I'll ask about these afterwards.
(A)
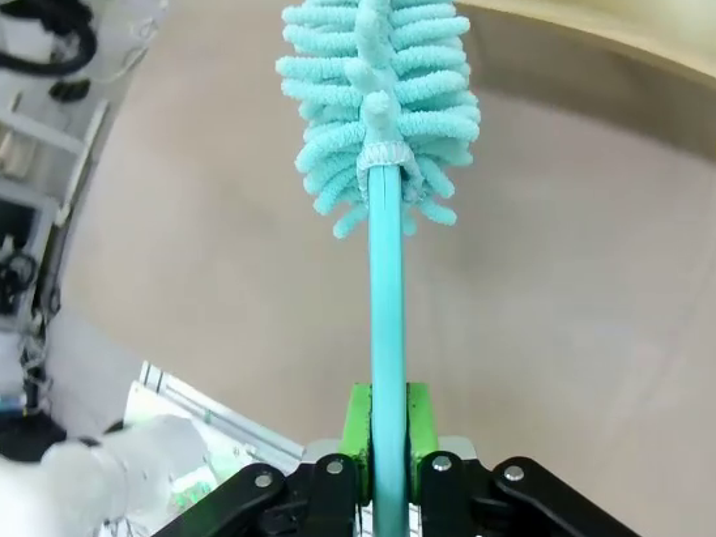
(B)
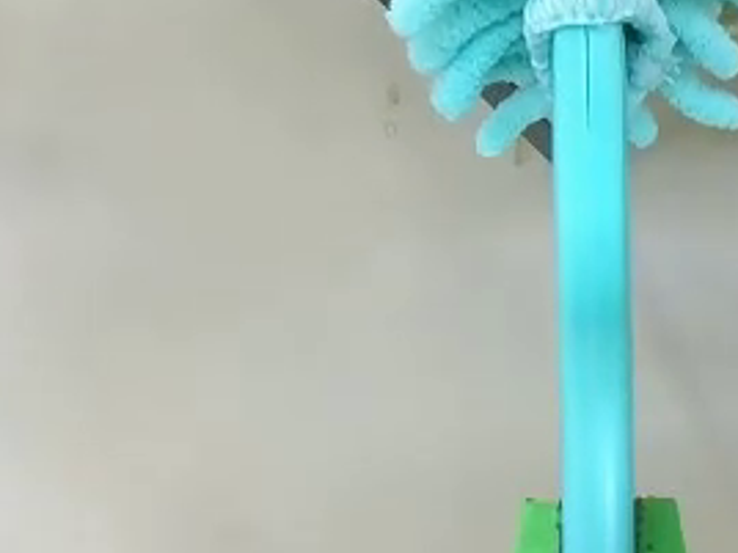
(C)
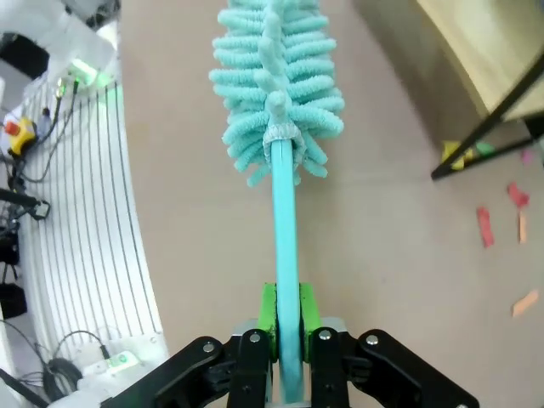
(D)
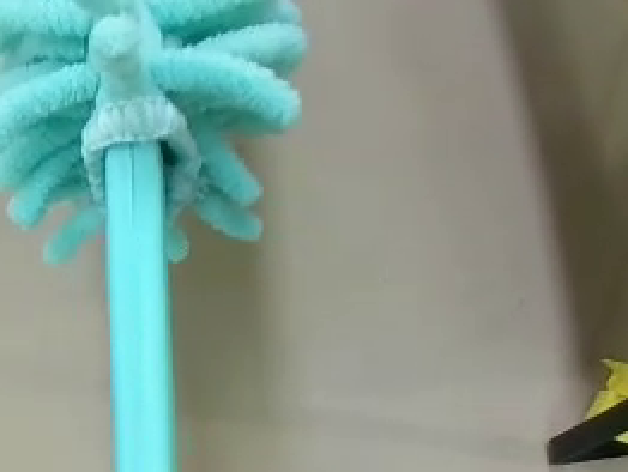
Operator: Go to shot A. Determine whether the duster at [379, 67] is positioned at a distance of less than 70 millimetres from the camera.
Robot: no
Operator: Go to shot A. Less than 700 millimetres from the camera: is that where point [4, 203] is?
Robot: no
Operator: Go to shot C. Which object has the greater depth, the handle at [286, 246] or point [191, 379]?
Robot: the handle at [286, 246]
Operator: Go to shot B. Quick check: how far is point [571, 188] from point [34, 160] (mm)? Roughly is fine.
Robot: 403 millimetres
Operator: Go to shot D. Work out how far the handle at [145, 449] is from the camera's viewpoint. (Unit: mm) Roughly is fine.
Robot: 124 millimetres
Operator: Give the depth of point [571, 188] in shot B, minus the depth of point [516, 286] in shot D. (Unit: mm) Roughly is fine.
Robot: -275 millimetres
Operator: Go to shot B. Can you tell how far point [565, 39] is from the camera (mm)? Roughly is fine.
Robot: 124 millimetres
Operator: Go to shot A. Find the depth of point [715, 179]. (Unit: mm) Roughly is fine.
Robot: 371 millimetres
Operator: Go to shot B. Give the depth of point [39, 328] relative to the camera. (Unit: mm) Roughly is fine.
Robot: 463 millimetres
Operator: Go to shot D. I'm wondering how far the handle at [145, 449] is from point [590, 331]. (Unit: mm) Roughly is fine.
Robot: 312 millimetres
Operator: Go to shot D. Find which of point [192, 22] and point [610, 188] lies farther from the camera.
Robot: point [610, 188]
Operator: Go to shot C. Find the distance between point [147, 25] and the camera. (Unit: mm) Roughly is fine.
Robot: 479 millimetres
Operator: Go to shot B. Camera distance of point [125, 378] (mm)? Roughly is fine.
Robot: 440 millimetres
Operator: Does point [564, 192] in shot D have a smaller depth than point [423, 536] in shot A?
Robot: no
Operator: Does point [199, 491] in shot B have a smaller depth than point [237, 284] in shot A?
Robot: yes
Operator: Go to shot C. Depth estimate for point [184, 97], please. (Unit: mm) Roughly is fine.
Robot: 432 millimetres
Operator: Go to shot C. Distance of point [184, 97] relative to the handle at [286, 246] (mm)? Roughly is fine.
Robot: 384 millimetres
